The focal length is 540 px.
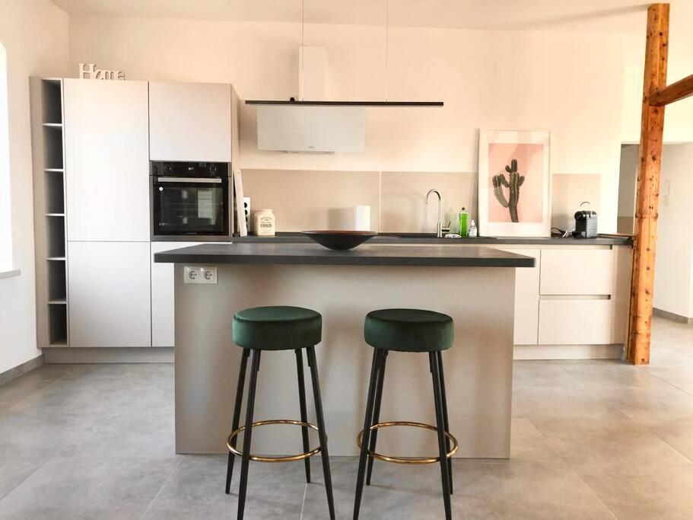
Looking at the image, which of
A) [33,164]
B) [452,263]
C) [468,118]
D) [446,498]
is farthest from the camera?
[468,118]

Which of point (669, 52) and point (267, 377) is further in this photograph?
point (669, 52)

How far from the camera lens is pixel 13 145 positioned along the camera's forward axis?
3832 millimetres

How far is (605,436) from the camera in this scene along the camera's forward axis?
294 centimetres

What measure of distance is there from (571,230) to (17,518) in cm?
461

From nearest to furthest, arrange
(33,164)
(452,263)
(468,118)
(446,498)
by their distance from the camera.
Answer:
(446,498) < (452,263) < (33,164) < (468,118)

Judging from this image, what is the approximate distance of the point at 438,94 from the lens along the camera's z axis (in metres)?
4.91

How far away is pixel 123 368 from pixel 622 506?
11.5 feet

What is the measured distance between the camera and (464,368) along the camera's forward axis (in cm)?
263

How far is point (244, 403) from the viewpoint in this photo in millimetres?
2625

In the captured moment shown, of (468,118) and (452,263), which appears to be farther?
(468,118)

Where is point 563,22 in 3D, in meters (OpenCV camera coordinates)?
(1.88, -2.05, 4.64)

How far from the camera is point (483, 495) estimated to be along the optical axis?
7.59ft

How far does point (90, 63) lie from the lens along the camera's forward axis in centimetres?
466

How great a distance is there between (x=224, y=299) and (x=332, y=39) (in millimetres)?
3130

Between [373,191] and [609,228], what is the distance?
231 cm

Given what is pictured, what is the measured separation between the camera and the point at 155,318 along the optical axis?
427cm

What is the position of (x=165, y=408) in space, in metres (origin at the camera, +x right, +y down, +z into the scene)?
(-1.11, 0.91, 3.29)

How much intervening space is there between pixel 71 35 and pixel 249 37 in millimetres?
1542

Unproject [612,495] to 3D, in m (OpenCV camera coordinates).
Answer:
(1.15, 1.02, 2.32)

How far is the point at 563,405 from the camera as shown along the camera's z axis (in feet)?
11.3

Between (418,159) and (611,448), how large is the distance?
298 centimetres

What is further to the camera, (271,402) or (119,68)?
(119,68)
